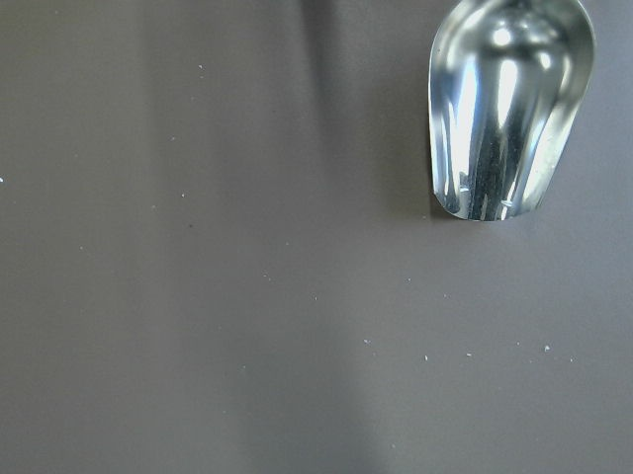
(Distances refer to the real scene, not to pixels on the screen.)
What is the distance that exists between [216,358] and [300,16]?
25.5 cm

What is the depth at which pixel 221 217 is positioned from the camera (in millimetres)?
332

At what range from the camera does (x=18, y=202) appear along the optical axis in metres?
0.348

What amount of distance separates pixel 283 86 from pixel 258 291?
14.9 cm

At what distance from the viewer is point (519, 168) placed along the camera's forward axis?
0.289 m

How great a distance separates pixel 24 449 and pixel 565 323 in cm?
40.4

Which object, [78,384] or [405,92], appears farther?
[78,384]

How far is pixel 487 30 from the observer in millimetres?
290

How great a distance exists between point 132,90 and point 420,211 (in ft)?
0.755

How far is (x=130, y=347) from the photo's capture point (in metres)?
0.337

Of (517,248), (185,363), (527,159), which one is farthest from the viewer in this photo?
(185,363)

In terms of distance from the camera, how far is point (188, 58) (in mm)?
336

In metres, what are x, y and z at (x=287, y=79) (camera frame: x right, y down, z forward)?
(-0.022, -0.112, 0.328)

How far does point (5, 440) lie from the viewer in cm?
34.6

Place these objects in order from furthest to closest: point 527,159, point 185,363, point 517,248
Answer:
1. point 185,363
2. point 517,248
3. point 527,159

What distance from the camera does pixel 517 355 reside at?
12.18 inches

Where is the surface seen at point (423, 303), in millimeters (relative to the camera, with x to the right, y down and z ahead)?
(73, 47, 316)

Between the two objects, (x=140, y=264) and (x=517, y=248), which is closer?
(x=517, y=248)

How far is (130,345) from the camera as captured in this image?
33.7cm

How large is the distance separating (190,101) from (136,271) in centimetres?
13.1

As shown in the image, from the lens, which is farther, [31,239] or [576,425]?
[31,239]

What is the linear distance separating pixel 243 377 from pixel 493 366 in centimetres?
17.4

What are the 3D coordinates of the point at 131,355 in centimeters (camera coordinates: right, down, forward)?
(-13.8, 8.8, 33.7)
